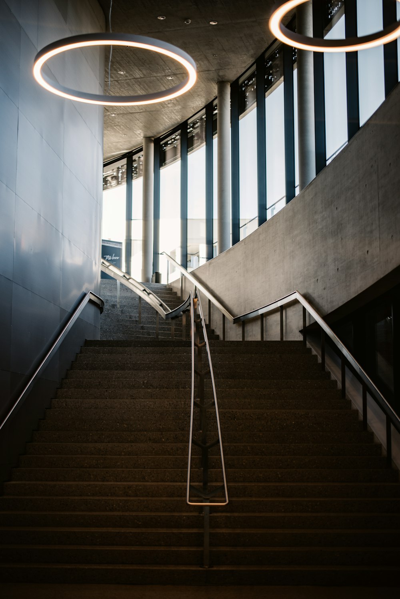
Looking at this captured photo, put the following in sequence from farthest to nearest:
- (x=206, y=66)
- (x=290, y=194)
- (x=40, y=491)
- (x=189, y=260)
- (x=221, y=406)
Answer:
(x=189, y=260) → (x=206, y=66) → (x=290, y=194) → (x=221, y=406) → (x=40, y=491)

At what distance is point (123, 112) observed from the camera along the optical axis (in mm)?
17750

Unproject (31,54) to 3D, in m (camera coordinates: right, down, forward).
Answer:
(-1.98, -2.87, 7.15)

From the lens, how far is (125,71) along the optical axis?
592 inches

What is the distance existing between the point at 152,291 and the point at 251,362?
7949 millimetres

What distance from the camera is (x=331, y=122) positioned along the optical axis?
1102 centimetres

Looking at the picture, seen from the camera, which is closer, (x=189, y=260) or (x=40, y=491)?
(x=40, y=491)

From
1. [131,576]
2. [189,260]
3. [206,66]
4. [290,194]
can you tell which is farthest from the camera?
[189,260]

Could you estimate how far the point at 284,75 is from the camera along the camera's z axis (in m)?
13.3

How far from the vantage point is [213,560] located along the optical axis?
5.07 m

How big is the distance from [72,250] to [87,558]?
4.91 m

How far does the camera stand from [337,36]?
35.7ft

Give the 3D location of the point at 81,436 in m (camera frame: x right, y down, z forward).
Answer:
(-1.36, 1.57, 7.02)

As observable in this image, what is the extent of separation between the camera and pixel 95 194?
1032 cm

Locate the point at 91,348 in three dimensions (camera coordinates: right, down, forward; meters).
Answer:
(-1.65, 0.74, 9.29)

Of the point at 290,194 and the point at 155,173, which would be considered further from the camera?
the point at 155,173

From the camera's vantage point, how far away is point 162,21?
42.0ft

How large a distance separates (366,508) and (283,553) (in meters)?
1.10

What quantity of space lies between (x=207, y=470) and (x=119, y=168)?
1831 cm

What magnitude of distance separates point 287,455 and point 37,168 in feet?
14.6

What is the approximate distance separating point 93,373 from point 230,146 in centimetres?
934

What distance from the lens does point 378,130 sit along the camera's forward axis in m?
7.31

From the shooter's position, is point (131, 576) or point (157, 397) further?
point (157, 397)
